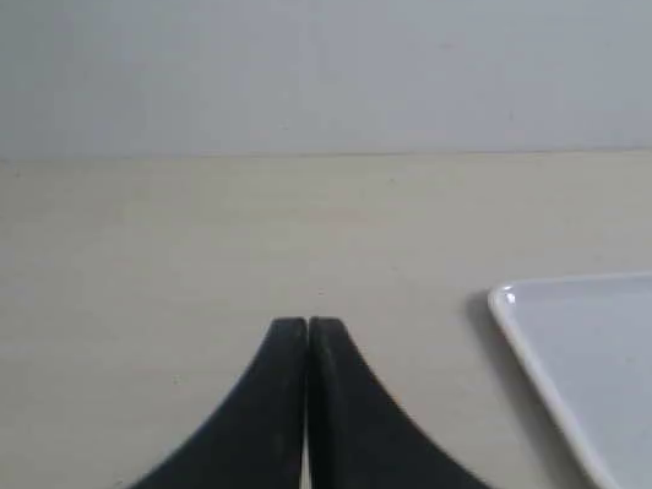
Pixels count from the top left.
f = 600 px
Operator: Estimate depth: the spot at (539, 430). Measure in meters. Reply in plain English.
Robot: It's 0.359 m away.
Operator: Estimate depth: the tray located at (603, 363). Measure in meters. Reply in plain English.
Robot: It's 0.403 m away.
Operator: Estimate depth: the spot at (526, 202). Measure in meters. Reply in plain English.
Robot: It's 0.584 m away.
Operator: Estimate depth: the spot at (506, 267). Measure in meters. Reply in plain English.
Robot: It's 0.494 m away.
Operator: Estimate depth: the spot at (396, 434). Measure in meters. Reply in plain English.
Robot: It's 0.079 m away.
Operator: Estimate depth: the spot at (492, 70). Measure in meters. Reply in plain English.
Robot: It's 0.620 m away.
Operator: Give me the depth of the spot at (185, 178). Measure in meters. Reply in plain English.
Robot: That's 0.628 m.
